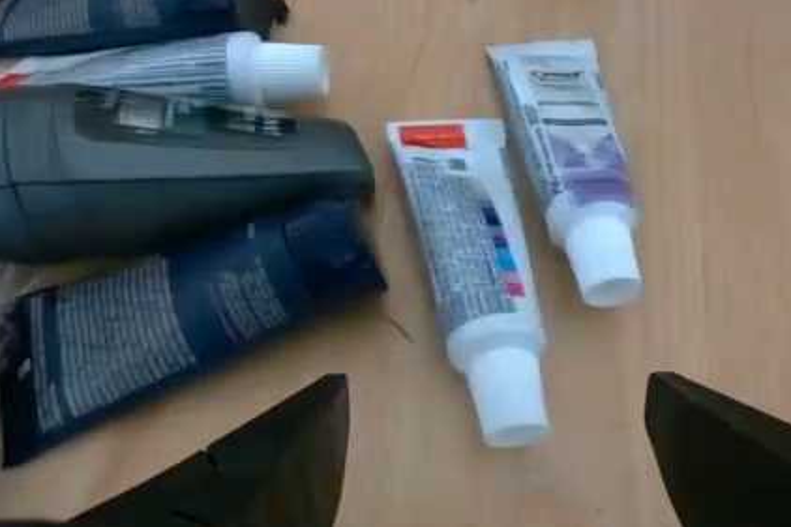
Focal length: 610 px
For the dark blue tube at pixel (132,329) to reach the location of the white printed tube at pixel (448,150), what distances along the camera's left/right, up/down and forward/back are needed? right 76 mm, up 51 mm and forward 35 mm
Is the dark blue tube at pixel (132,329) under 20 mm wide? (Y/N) N
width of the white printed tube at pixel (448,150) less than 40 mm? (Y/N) Y
